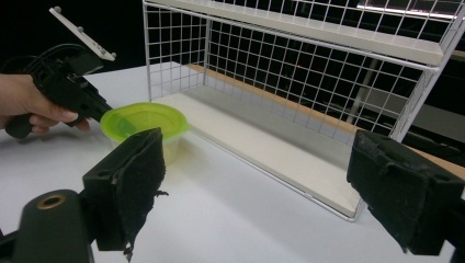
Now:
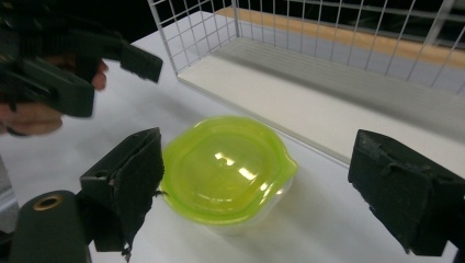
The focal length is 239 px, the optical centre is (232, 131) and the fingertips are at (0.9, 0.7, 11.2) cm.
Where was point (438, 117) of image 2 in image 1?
[334, 155]
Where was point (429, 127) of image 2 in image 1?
[329, 160]
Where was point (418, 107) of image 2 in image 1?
[323, 148]
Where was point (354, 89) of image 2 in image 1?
[285, 132]
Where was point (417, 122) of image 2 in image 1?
[322, 156]
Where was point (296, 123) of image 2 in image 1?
[243, 147]
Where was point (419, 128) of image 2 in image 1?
[324, 160]
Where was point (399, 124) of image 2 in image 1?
[312, 156]
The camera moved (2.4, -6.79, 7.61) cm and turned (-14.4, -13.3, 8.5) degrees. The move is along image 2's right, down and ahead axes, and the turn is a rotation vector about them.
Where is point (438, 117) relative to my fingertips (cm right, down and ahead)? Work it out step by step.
Match in image 1: (334, 155)
Lens distortion: small
Corrected for the turn = (334, 155) rotated by (14.4, 13.3, -8.5) degrees = (409, 71)
Parallax in y = 71 - 117 = -46 px
Pixels from centre = 71 - 131 = -60 px
Depth = (focal length * move down - pixels from centre * move ahead) / parallax = (239 * (-6.79) - (-60) * 7.61) / (-46) = (-1622.81 - (-456.6)) / (-46) = -1166.21 / (-46) = 25.4 cm
Right of the camera ≈ 22.2 cm
Down from the camera ≈ -1.4 cm
From the fingertips = (right, down, depth) - fingertips = (22.2, -1.4, 25.4) - (0.9, 0.7, 11.2) = (21.3, -2.1, 14.2) cm
If I closed now, would that point be between the fingertips? no
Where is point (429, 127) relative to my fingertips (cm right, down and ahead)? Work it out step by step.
Match in image 1: (329, 160)
Lens distortion: small
Corrected for the turn = (329, 160) rotated by (14.4, 13.3, -8.5) degrees = (402, 78)
Parallax in y = 78 - 127 = -49 px
Pixels from centre = 78 - 131 = -53 px
Depth = (focal length * move down - pixels from centre * move ahead) / parallax = (239 * (-6.79) - (-53) * 7.61) / (-49) = (-1622.81 - (-403.33)) / (-49) = -1219.48 / (-49) = 24.9 cm
Right of the camera ≈ 20.8 cm
Down from the camera ≈ -0.4 cm
From the fingertips = (right, down, depth) - fingertips = (20.8, -0.4, 24.9) - (0.9, 0.7, 11.2) = (19.9, -1.1, 13.7) cm
If I closed now, would that point be between the fingertips? no
